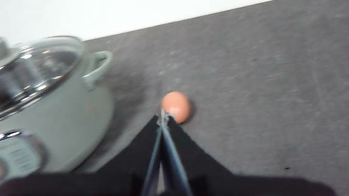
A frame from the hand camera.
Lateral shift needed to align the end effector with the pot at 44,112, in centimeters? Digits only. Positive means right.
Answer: -14.6
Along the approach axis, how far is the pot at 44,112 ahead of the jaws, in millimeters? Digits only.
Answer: 179
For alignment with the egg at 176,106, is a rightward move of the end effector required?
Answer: Yes
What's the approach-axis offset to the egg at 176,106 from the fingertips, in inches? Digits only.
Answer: 9.7
